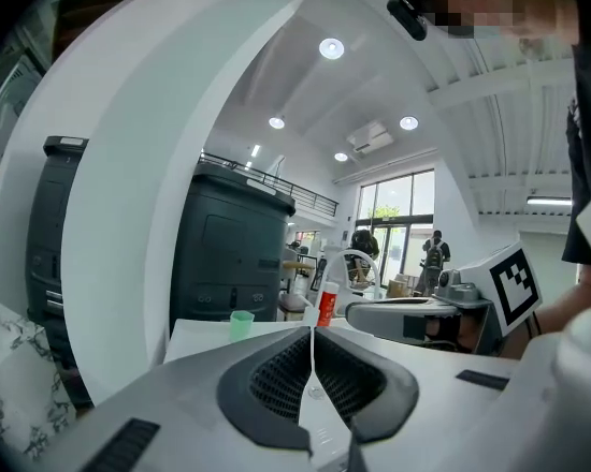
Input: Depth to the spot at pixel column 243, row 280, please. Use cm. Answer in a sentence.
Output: The range from the camera to the spot at pixel column 243, row 280 is 64.4 cm.
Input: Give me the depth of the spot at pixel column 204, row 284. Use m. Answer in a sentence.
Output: The spot at pixel column 204, row 284 sits 0.547 m from the camera.
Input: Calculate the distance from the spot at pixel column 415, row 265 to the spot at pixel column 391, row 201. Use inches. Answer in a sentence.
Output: The distance separating the spot at pixel column 415, row 265 and the spot at pixel column 391, row 201 is roughly 100.5 in.
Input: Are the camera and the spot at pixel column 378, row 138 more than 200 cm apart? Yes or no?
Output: Yes.
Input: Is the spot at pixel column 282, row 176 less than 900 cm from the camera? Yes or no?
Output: Yes.
